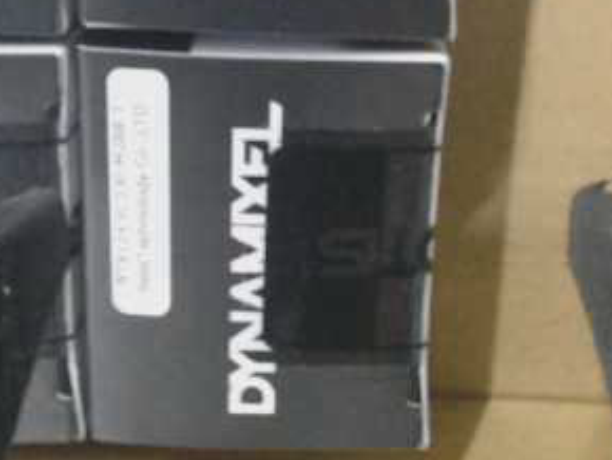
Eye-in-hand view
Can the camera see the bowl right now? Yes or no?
No
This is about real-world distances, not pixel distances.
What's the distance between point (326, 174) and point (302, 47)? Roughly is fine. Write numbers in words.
Seventeen millimetres
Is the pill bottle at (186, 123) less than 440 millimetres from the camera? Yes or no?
Pill bottle not visible
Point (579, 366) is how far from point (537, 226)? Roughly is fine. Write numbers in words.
Twenty-nine millimetres
